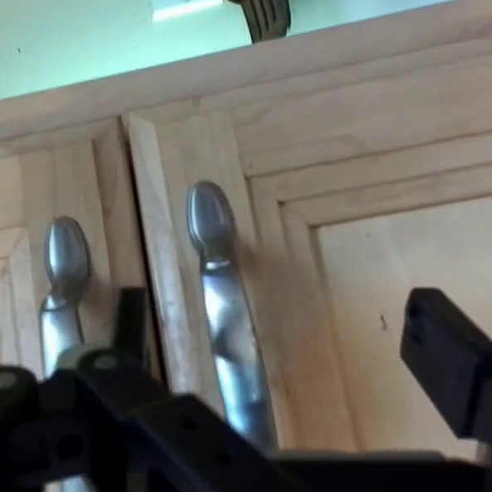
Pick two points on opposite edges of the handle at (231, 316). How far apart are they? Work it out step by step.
Physical size ≈ 1.3 cm
Edge pixels: (207, 321), (250, 313)
Size in the image = √((250 − 207)² + (321 − 313)²) = 44 px
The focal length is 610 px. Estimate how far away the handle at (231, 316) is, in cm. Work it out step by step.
Distance from the camera = focal length × physical size / size in the image = 610 × 1.3 / 44 = 18.0 cm
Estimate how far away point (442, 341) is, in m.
0.143
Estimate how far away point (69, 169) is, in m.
0.218
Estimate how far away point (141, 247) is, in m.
0.213
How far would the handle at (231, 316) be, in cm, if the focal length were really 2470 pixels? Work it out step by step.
Distance from the camera = focal length × physical size / size in the image = 2470 × 1.3 / 44 = 73.0 cm
